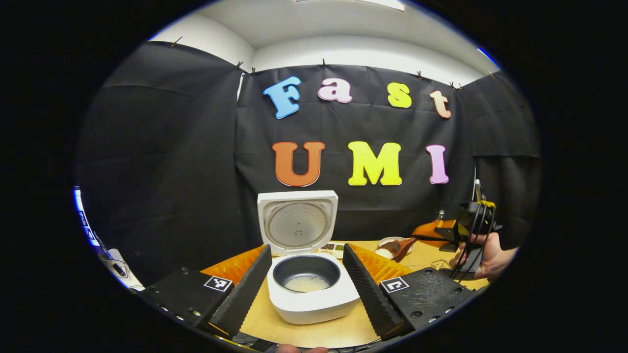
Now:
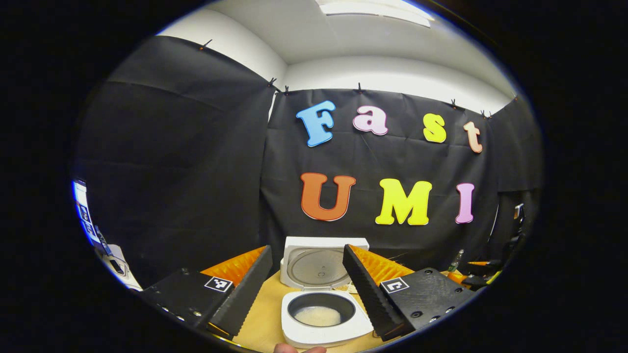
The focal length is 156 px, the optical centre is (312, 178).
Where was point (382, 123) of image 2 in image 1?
[347, 92]
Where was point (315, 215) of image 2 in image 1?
[290, 182]
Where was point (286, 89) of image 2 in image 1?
[253, 70]
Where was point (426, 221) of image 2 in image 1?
[399, 181]
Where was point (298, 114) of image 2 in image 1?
[265, 91]
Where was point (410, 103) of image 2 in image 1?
[374, 74]
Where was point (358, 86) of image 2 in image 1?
[322, 62]
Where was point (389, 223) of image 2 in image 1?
[363, 184]
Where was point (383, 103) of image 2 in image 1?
[347, 75]
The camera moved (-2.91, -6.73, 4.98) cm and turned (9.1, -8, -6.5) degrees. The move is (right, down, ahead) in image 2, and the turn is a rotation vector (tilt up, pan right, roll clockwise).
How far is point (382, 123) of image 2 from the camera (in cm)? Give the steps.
In image 1: (347, 92)
Lens distortion: too large to triangulate
Depth by eye ≈ 85.0 cm
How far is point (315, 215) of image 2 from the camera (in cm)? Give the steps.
In image 1: (290, 182)
Lens distortion: too large to triangulate
Depth by eye ≈ 85.7 cm
